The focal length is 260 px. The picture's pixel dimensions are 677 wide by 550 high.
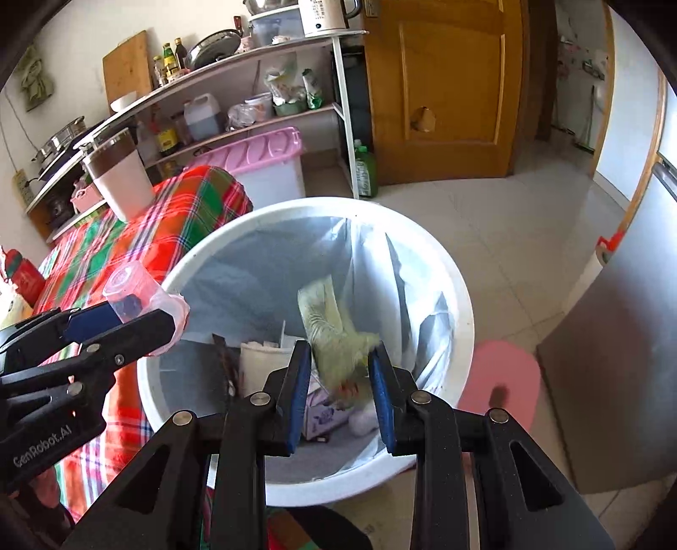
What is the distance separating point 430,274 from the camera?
0.595 feet

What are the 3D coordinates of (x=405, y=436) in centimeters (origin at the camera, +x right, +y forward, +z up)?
(2.0, 6.6, -4.5)

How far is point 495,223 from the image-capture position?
3.064 ft

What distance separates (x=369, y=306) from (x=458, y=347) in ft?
0.46

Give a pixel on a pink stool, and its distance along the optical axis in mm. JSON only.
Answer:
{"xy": [504, 381], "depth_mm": 409}

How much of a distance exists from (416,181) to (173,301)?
123.3 centimetres

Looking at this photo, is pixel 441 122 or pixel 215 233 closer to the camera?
pixel 215 233

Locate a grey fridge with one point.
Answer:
[614, 381]

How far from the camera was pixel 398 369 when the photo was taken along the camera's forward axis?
96 mm

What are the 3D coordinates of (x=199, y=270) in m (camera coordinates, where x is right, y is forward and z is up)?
(-0.127, 0.219, 0.013)

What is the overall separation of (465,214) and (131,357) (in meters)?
1.15

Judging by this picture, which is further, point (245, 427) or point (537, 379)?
point (537, 379)

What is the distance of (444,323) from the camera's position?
158 millimetres

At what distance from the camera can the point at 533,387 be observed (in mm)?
381

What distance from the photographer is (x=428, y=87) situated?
79.1 centimetres

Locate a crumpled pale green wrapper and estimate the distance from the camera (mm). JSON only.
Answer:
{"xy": [330, 326], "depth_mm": 125}

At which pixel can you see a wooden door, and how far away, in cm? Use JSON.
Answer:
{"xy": [444, 85], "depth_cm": 77.7}

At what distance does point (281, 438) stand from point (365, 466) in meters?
0.06

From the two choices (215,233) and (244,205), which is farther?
(244,205)

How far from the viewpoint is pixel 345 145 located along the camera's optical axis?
1111 mm

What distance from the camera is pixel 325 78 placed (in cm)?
93.5

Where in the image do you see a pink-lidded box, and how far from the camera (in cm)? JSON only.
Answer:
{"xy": [262, 161], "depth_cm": 79.6}
